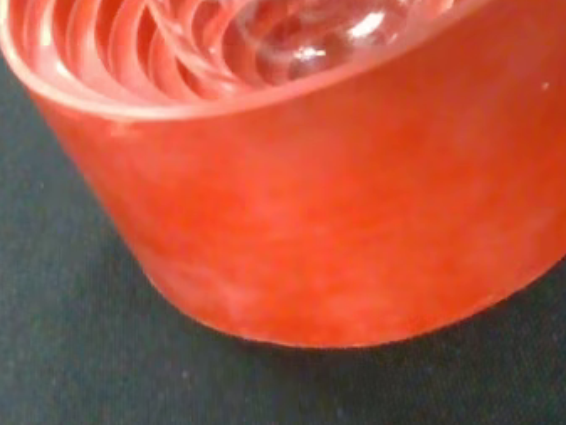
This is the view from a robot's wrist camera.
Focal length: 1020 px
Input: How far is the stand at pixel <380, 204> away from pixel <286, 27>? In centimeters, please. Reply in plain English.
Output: The 3D distance between the stand at pixel <380, 204> and pixel <286, 27> comes to 3.9 cm.
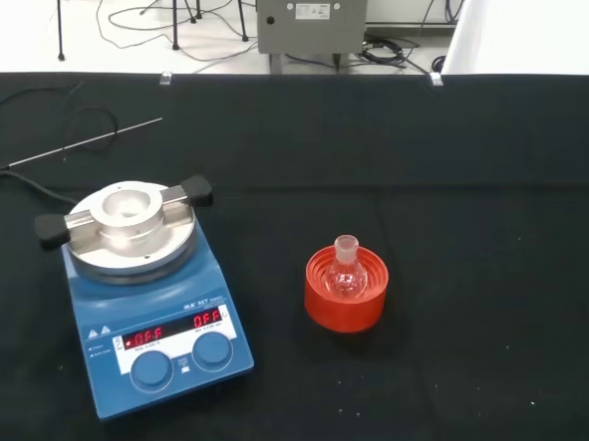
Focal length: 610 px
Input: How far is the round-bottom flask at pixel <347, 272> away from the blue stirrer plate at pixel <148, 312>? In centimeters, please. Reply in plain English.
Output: The 3D distance between the round-bottom flask at pixel <347, 272> and the blue stirrer plate at pixel <148, 312> comes to 22.0 cm.
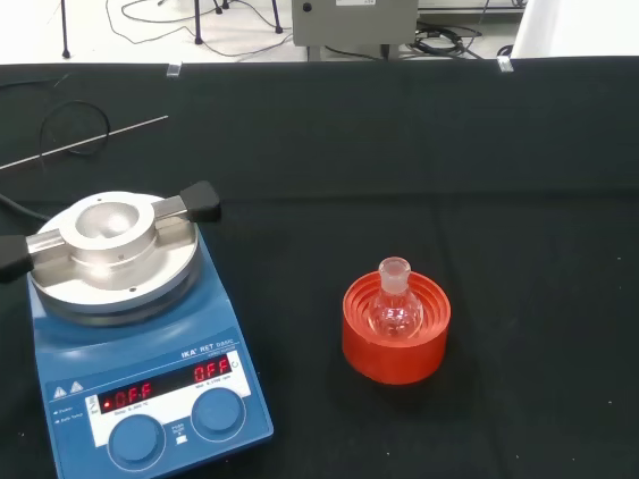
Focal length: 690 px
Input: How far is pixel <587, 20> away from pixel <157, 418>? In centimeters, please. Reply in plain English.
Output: The 3D distance between pixel <587, 20> and pixel <157, 418> comes to 132.2 cm.
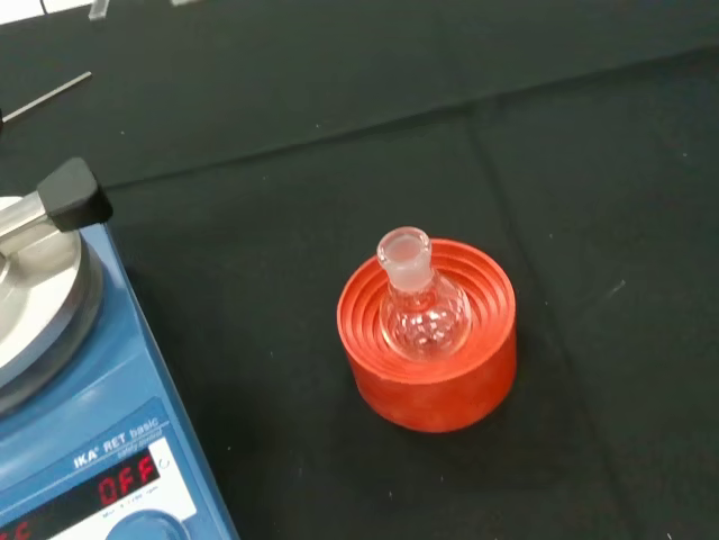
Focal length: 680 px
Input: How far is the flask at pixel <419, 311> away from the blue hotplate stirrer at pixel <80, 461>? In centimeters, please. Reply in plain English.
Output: The 3D distance between the flask at pixel <419, 311> and the blue hotplate stirrer at pixel <80, 461> comes to 18.0 cm.
